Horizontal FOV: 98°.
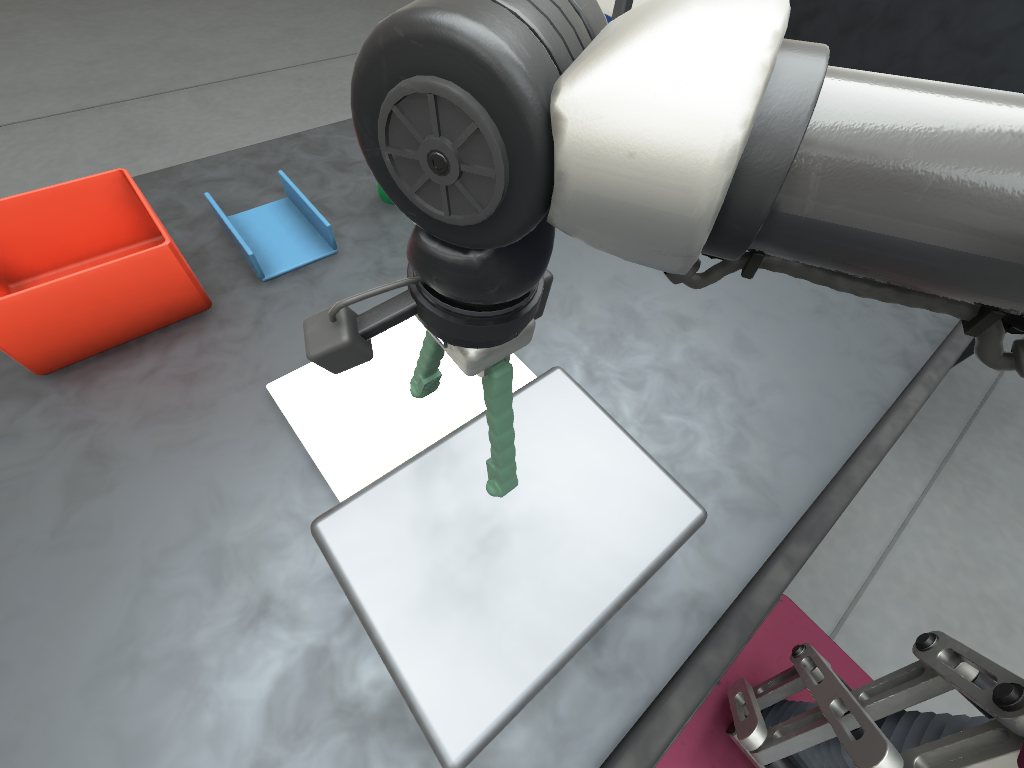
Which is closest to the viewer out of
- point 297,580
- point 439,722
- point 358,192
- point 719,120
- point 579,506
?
point 719,120

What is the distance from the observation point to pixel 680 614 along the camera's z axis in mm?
485

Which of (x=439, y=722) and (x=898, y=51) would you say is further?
(x=898, y=51)

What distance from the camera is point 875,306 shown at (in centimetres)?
79.8

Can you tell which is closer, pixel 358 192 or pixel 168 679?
pixel 168 679

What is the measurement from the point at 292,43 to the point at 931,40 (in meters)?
3.836

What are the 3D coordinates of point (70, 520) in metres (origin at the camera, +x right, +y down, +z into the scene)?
(-0.481, 0.149, 0.483)

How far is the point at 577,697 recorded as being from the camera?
17.13 inches

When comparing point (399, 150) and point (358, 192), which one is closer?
point (399, 150)

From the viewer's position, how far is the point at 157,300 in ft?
1.970

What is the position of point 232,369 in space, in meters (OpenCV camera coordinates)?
(-0.382, -0.020, 0.606)

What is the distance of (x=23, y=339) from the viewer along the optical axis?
0.531 meters

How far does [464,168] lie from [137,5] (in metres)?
5.203

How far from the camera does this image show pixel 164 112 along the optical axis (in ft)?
8.616

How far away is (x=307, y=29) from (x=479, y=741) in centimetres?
461.7

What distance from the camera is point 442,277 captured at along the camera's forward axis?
0.180 meters

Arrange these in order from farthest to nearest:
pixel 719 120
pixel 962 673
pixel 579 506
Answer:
1. pixel 962 673
2. pixel 579 506
3. pixel 719 120

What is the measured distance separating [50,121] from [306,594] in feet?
11.584

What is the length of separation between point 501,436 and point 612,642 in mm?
308

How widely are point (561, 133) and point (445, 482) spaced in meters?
0.339

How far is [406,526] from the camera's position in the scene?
15.14 inches

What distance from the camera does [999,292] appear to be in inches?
4.64

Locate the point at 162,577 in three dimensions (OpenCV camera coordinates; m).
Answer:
(-0.363, 0.201, 0.460)
